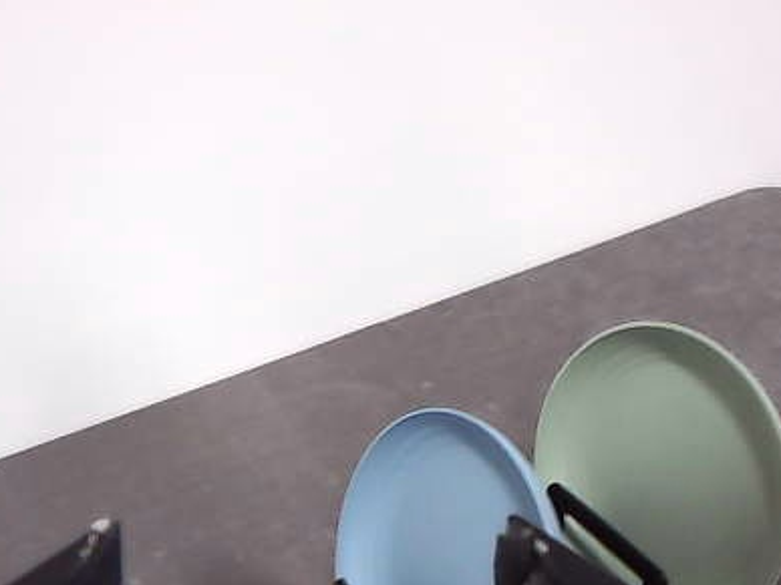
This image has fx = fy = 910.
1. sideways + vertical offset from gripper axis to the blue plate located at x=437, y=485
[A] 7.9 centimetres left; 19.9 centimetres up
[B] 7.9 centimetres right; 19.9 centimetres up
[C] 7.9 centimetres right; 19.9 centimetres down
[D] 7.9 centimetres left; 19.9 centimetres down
[C] 7.9 centimetres right; 19.9 centimetres down
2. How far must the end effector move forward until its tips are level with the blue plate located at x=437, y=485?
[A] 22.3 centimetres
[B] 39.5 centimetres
[B] 39.5 centimetres
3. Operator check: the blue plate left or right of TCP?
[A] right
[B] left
[A] right
